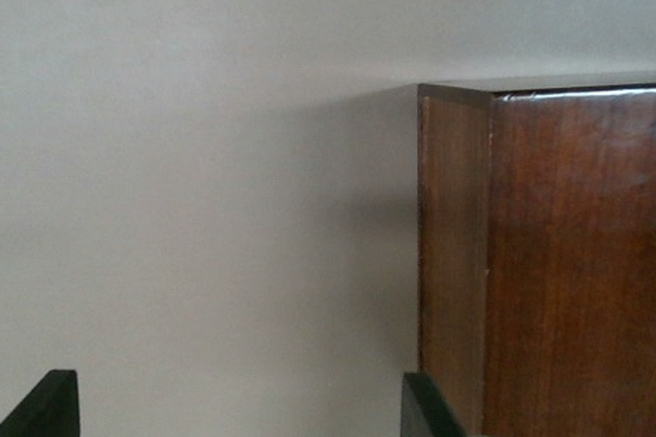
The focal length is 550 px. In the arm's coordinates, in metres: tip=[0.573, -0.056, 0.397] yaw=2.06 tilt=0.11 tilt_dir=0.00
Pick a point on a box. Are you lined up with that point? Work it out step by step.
Box: pixel (597, 273)
Going straight down, the gripper lands at: (284, 181)
Offset right in the picture ≈ 0.206 m
Offset up in the picture ≈ -0.026 m
Picture right, in the arm's axes = (cos(yaw), sin(yaw)) = (cos(2.06), sin(2.06)) = (-0.470, 0.883)
Picture up, in the arm's axes = (-sin(yaw), cos(yaw)) = (-0.883, -0.470)
Move = offset right · picture right + offset up · picture up = 0.206 · (-0.470, 0.883) + (-0.026) · (-0.883, -0.470) = (-0.074, 0.194) m
Target = tip + move = (0.573, -0.056) + (-0.074, 0.194) = (0.499, 0.138) m
Length of the move = √((-0.074)² + 0.194²) = 0.208 m
Lined up (within 0.02 m)? 0.208 ≥ 0.02, so no
